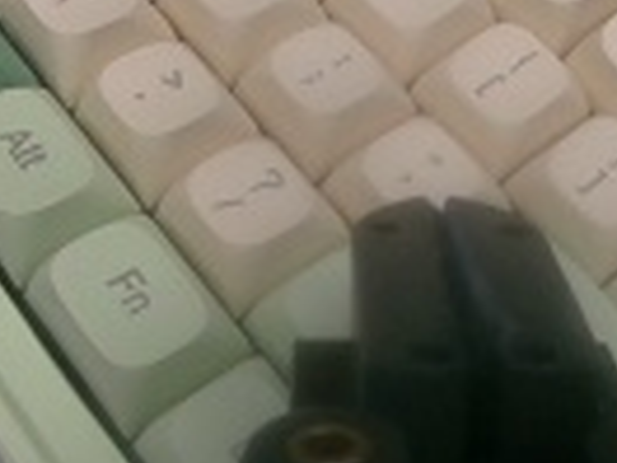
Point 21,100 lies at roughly 0.127 metres from the camera.
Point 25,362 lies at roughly 0.118 metres from the camera.
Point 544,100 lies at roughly 0.130 metres from the camera.
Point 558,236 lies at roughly 0.124 metres from the camera.
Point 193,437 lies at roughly 0.107 metres from the camera.
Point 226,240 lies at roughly 0.118 metres from the camera.
